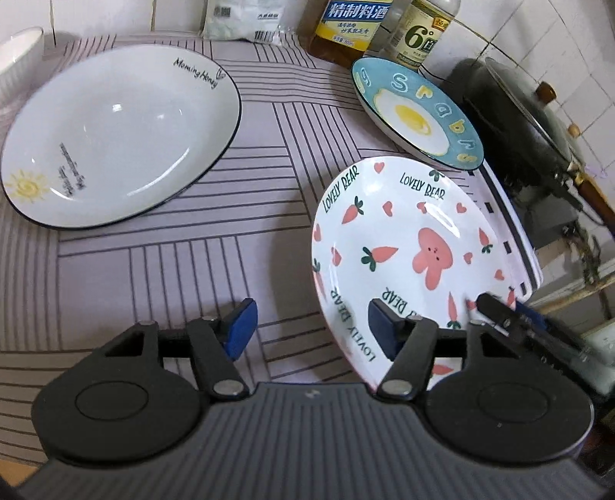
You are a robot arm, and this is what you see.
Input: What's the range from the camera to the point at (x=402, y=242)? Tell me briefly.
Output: 21.9 cm, roughly.
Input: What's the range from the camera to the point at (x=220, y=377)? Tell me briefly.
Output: 6.5 cm, roughly.
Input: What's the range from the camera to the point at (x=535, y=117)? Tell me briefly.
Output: 31.7 cm, roughly.
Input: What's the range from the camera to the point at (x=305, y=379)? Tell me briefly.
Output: 15.6 cm, roughly.
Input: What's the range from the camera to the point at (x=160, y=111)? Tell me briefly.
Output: 19.8 cm, roughly.
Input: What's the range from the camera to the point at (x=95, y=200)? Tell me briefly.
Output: 14.4 cm, roughly.
